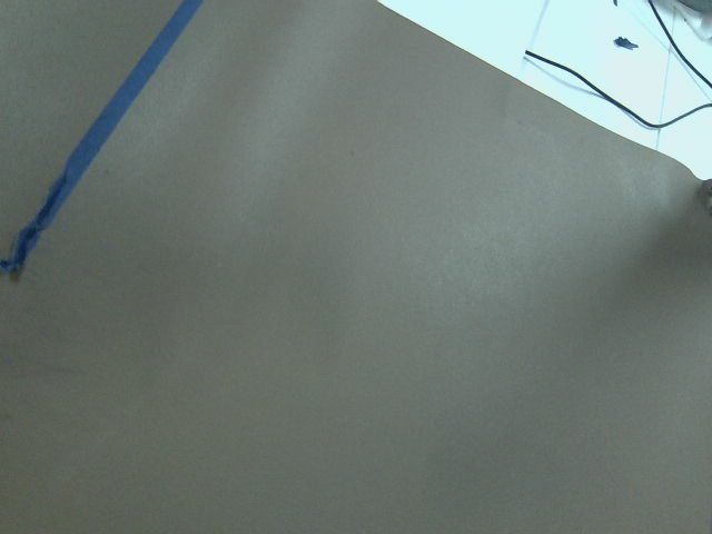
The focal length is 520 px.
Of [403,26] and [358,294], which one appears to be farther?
[403,26]

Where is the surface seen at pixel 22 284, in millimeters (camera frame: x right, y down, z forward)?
(-150, 6, 232)

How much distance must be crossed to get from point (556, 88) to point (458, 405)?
38.3 centimetres

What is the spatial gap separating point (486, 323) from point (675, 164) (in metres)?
0.210

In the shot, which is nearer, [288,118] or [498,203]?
[288,118]

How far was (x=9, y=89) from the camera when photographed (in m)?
0.258

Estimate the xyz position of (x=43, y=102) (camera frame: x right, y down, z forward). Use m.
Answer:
(-0.158, -0.085, 0.261)

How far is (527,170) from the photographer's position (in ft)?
1.107

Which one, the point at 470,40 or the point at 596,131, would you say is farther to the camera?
the point at 470,40

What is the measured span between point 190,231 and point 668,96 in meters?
0.555

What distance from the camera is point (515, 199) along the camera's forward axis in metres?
0.327

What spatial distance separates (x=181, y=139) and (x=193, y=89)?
32 mm

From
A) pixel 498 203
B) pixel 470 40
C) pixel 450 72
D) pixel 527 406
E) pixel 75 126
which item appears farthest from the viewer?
pixel 470 40

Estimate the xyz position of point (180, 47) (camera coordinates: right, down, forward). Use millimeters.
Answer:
(-100, -126, 293)

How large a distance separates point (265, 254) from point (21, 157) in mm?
125

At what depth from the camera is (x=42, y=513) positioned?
0.684 feet

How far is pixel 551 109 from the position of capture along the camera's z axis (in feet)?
1.183

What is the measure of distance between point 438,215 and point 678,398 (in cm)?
18.4

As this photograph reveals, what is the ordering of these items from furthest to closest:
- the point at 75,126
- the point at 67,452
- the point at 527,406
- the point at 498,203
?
the point at 498,203
the point at 527,406
the point at 75,126
the point at 67,452

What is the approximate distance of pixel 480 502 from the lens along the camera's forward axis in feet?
0.854

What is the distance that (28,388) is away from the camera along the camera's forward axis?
220 millimetres

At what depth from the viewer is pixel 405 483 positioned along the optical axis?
0.253 metres

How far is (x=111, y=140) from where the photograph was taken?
26.5 centimetres
